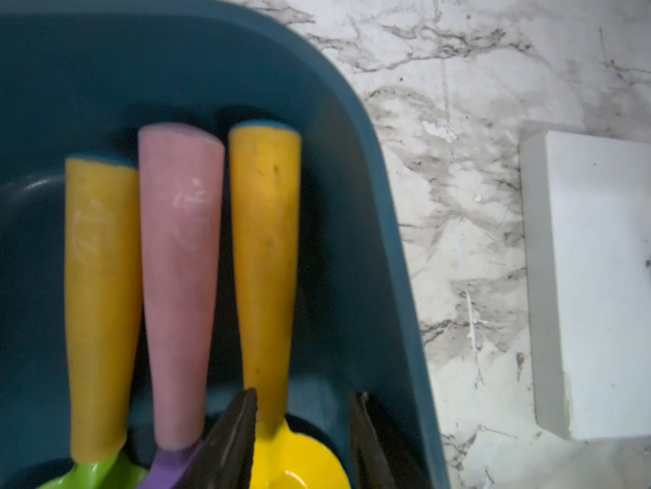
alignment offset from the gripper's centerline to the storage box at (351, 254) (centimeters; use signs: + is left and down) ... (-1.7, -4.5)
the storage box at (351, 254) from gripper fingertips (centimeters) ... 5.2
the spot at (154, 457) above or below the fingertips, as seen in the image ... below
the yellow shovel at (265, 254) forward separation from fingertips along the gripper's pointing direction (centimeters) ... 2.4
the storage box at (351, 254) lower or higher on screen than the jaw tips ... higher
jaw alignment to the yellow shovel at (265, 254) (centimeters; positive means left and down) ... (+1.3, -4.2)
